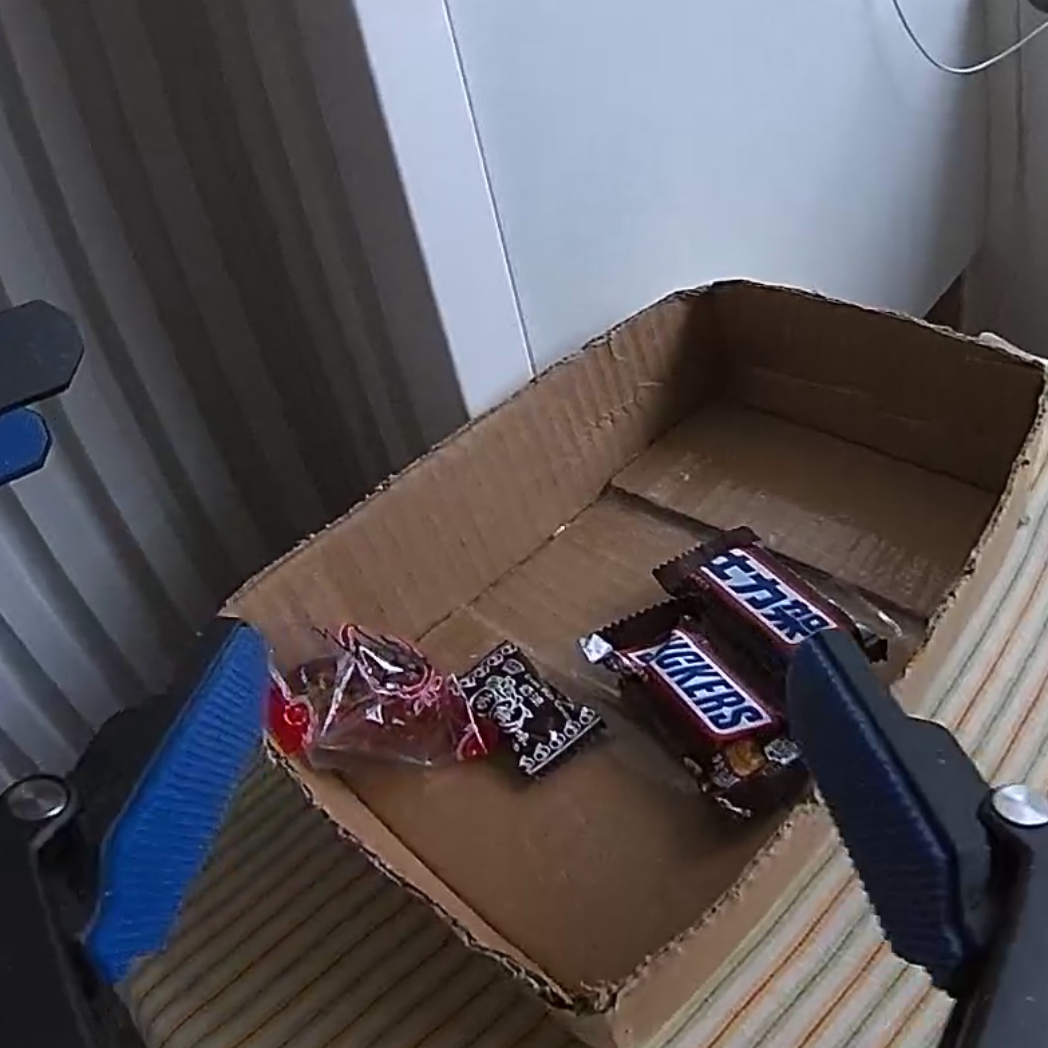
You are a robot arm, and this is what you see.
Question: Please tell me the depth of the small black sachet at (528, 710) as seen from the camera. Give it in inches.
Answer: 9in

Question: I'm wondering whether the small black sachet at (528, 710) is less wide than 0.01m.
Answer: No

